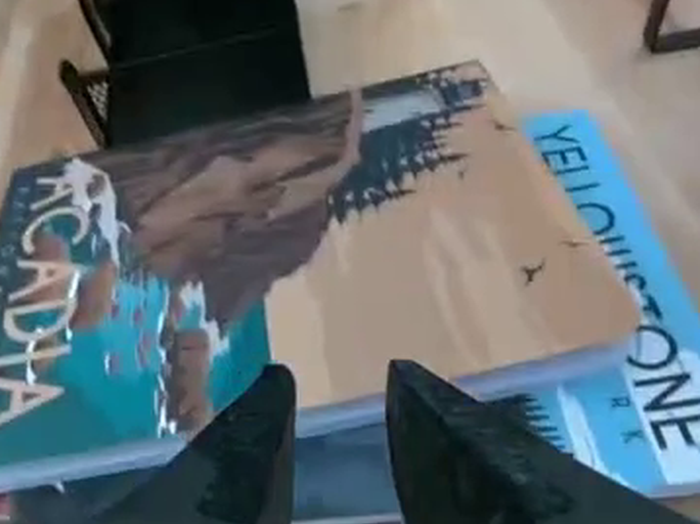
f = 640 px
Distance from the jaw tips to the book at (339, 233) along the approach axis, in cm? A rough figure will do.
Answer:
12 cm.
